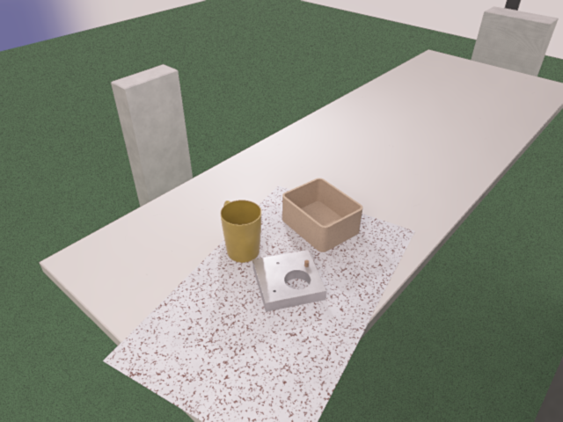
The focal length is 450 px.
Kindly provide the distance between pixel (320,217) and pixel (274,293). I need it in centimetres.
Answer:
24.6 centimetres
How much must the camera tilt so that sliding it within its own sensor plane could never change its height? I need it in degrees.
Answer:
52°
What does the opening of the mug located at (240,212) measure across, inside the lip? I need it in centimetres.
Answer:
7.3 centimetres
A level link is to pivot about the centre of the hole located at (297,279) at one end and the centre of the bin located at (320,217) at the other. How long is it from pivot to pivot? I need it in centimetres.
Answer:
18.3 centimetres
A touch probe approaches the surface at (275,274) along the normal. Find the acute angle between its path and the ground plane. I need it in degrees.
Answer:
90°
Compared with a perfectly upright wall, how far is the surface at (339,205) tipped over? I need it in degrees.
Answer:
0°
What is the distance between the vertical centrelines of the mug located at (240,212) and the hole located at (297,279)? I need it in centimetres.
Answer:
13.9 centimetres
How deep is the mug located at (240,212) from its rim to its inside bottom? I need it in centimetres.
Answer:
9.2 centimetres
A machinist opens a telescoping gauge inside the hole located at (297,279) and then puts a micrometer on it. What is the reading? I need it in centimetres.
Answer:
4.7 centimetres
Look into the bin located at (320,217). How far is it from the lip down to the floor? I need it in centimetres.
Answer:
5.9 centimetres
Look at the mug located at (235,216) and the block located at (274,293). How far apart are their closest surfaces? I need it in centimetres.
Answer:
1.7 centimetres
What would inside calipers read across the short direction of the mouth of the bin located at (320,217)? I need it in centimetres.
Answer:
10.1 centimetres
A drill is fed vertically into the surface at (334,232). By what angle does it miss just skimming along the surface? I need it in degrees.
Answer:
0°
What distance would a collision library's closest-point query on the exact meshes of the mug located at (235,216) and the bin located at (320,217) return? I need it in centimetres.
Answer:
8.1 centimetres
